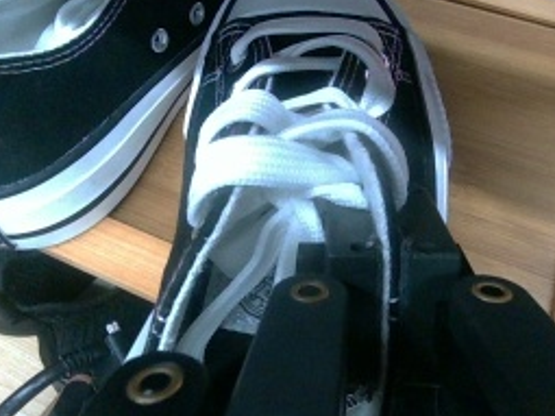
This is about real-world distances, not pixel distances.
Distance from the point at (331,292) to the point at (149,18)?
About 0.136 m.
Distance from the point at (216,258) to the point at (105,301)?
About 0.158 m.
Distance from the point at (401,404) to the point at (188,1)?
About 0.161 m.
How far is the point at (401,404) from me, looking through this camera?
About 0.082 m.
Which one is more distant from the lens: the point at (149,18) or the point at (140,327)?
The point at (140,327).
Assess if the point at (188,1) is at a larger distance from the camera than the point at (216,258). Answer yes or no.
Yes.
